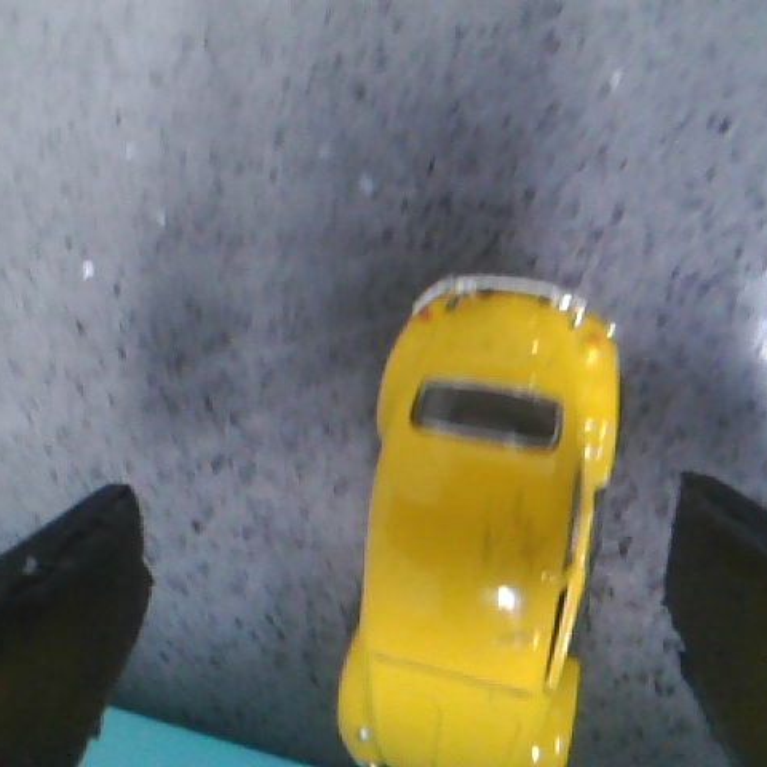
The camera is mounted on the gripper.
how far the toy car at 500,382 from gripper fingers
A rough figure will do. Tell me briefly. The Euclidean distance from the gripper fingertips to the toy car at 500,382 is 3 centimetres.
